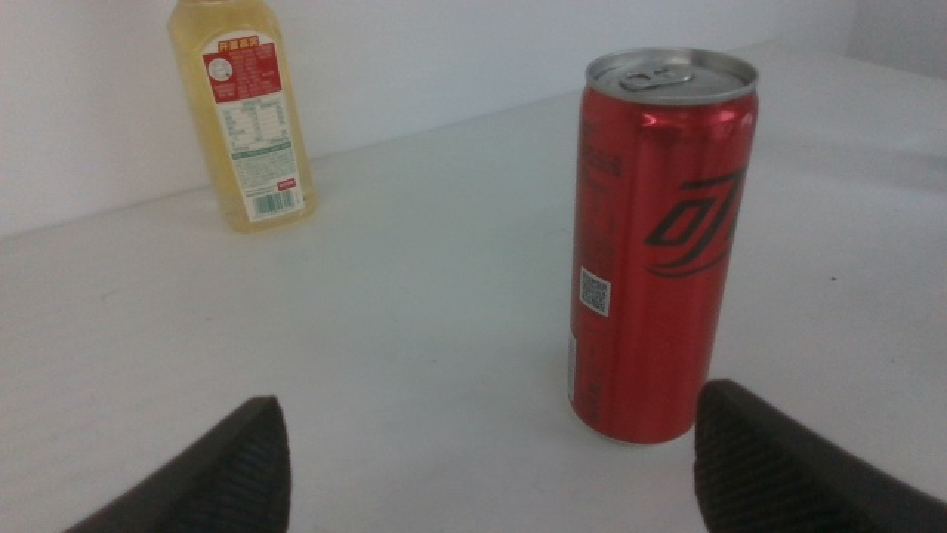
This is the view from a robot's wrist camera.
Tell me whether the can @ x=651, y=239 is left or right of the end effector.

right

What is the remaining forward travel for the fingers to reach the can @ x=651, y=239 (meters)?

around 0.105 m

